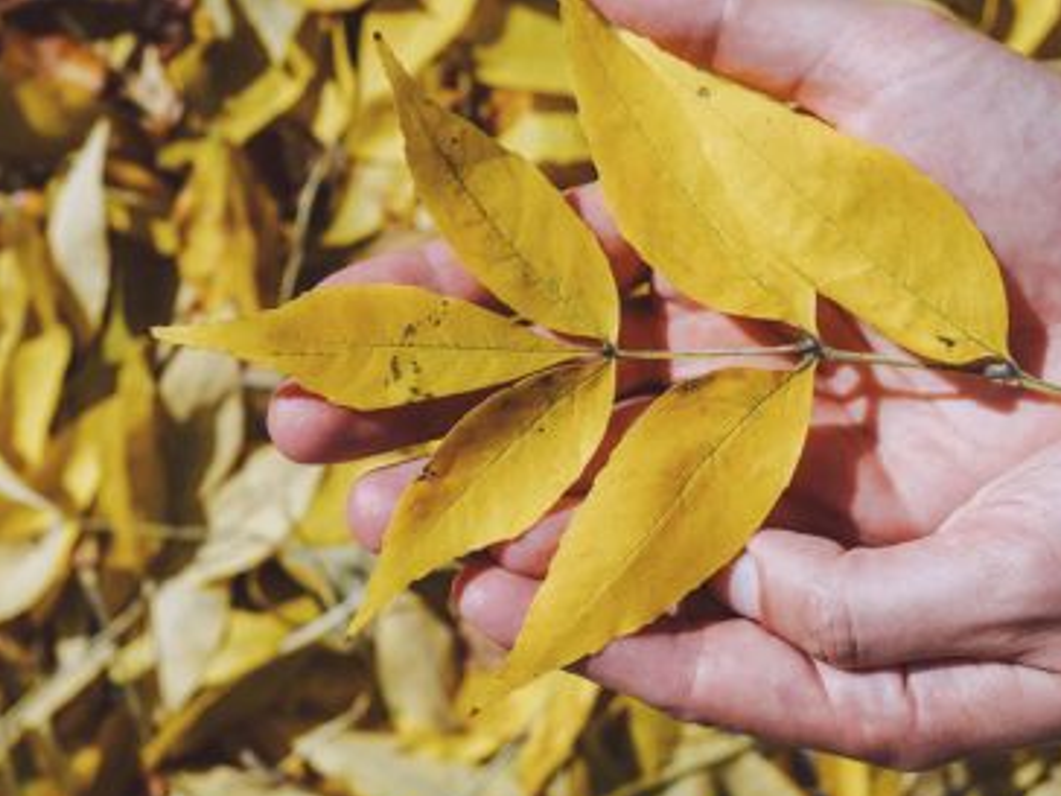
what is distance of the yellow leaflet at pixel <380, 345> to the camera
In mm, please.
Around 444 millimeters.

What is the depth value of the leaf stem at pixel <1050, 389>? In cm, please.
Maybe 46.5 centimeters.

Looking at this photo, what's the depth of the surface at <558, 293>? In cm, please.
The depth is 45.8 centimeters.

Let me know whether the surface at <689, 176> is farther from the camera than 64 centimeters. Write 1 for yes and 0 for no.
0

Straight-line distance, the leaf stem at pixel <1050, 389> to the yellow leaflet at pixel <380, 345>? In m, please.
Best guess: 0.125 meters.

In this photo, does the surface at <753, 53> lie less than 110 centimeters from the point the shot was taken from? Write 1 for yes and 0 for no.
1

